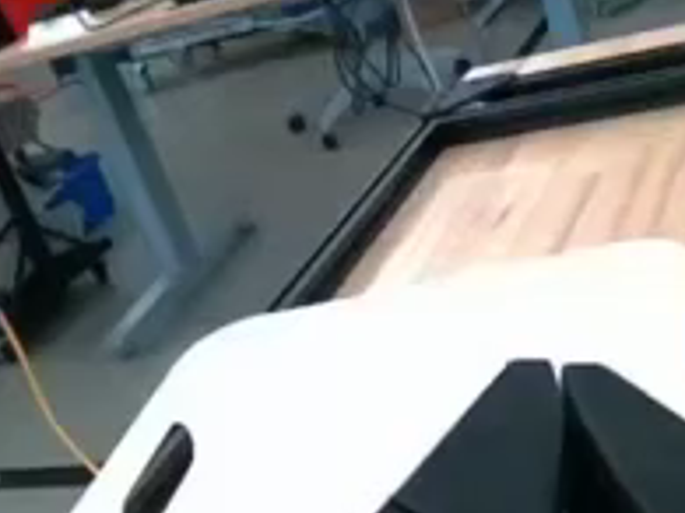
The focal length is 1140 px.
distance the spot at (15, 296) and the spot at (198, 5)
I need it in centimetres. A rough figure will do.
approx. 114 cm
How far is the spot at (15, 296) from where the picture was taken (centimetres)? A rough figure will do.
approx. 308 cm
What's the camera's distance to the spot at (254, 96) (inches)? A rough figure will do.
approx. 183 in
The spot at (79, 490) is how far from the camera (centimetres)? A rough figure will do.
approx. 229 cm
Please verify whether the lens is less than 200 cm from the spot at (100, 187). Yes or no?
no
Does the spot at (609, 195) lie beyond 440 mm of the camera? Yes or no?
yes
